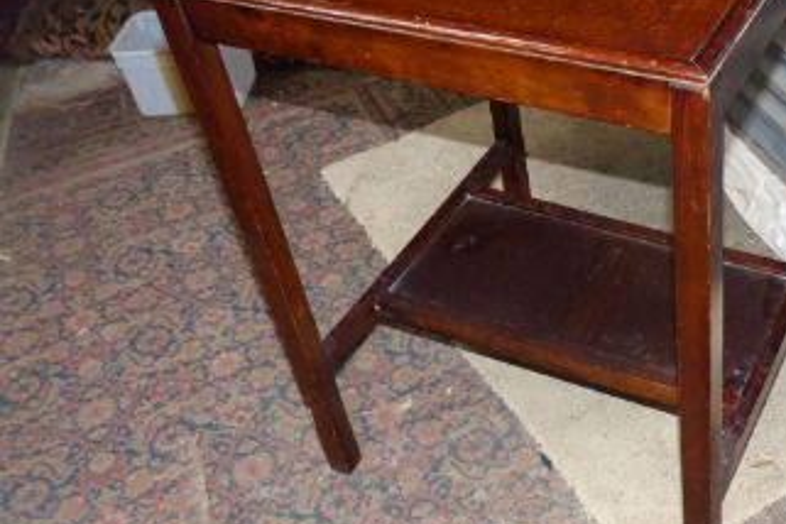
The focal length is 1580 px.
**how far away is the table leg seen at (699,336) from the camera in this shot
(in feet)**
About 5 feet.

